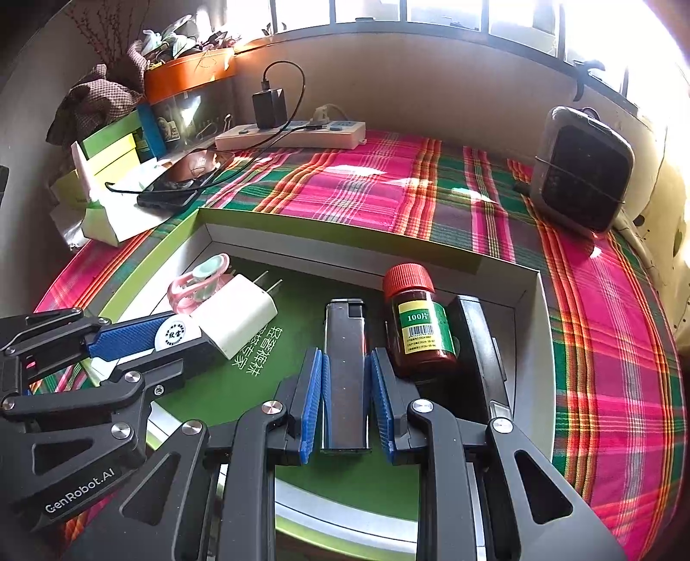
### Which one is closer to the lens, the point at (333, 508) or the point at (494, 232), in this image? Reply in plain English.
That's the point at (333, 508).

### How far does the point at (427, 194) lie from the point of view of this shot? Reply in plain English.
About 9.5 in from the camera.

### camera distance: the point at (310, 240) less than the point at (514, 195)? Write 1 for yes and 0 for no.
1

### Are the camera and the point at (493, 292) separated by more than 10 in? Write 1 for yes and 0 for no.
0

